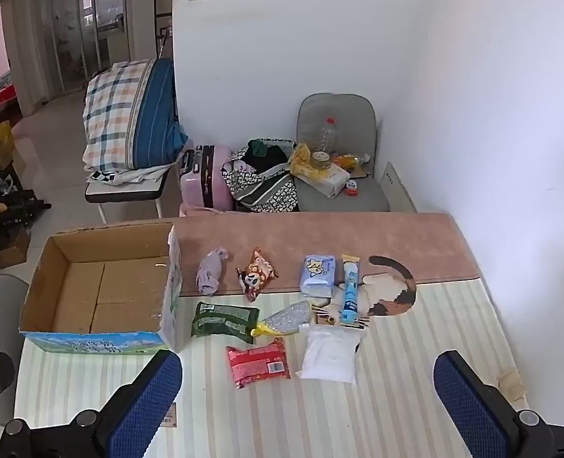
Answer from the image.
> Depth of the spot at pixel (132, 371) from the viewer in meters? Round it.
0.51 m.
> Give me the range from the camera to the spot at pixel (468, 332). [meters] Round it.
0.60 m.
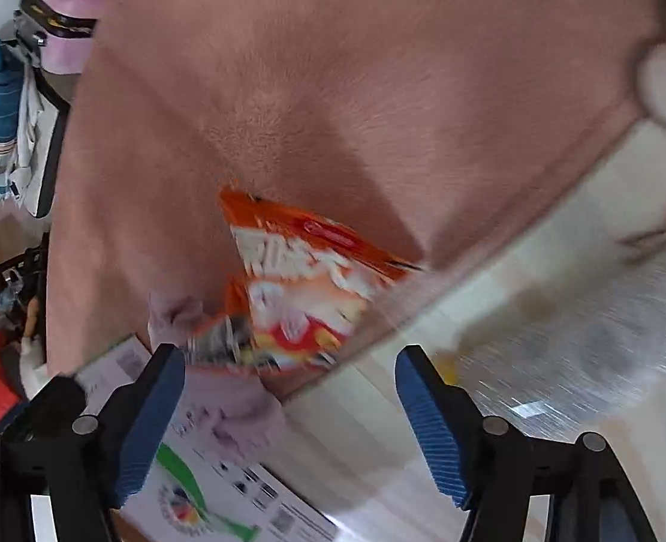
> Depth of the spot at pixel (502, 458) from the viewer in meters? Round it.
0.07 m.
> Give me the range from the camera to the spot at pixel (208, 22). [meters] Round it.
0.15 m.
